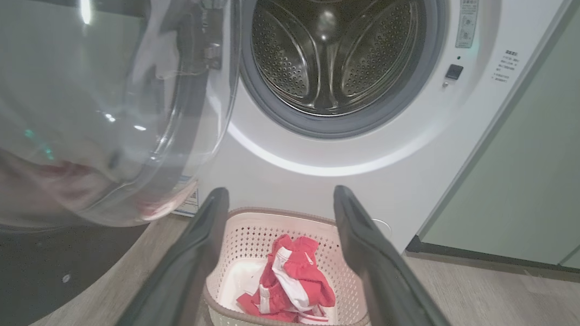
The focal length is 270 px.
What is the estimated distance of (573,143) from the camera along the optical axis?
49.9 centimetres

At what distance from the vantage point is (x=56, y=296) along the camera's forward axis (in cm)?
23.9

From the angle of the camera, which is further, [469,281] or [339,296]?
[469,281]

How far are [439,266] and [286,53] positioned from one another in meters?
0.704

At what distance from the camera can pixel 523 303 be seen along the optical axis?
67.2cm

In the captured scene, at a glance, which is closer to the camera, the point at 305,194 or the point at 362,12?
the point at 362,12

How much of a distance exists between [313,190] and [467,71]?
358 millimetres

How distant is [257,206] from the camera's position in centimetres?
63.6

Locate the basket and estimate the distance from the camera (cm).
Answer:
(246,235), 59.6 cm

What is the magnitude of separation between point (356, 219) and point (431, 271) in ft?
2.587

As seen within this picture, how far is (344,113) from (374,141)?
0.281ft

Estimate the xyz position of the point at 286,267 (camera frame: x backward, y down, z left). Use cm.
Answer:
(-45.4, 18.3, 0.5)

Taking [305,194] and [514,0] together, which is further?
[305,194]

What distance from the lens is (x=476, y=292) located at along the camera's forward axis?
0.679m

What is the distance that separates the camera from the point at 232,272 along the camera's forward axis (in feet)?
1.935

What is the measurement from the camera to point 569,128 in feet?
1.586

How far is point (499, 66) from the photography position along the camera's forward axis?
42.5 centimetres

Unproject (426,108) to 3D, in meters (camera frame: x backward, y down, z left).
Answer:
(-0.493, -0.101, -0.250)
